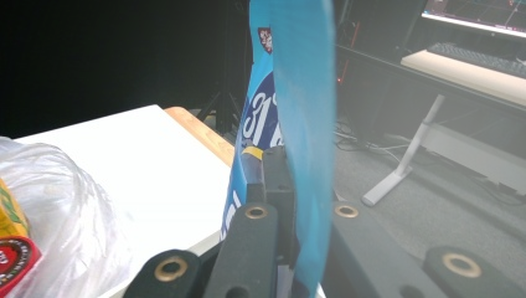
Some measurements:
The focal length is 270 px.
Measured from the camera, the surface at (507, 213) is 1.51 metres away.
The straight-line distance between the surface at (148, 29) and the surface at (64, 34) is 0.32 metres.
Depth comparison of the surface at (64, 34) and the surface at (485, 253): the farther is the surface at (485, 253).
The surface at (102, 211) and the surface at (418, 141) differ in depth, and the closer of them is the surface at (102, 211).
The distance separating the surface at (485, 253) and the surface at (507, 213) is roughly 0.42 metres.
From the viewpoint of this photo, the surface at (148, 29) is 1.21 metres away.
